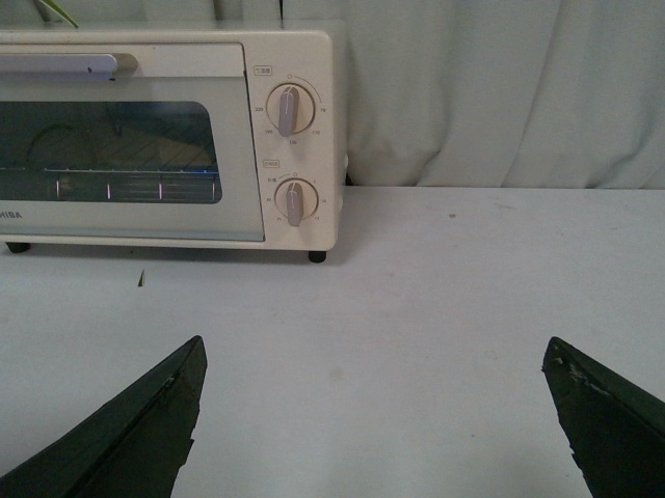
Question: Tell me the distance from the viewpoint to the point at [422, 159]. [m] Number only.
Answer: 0.537

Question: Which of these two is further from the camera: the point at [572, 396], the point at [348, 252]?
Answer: point at [348, 252]

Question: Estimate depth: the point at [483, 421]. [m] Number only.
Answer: 0.254

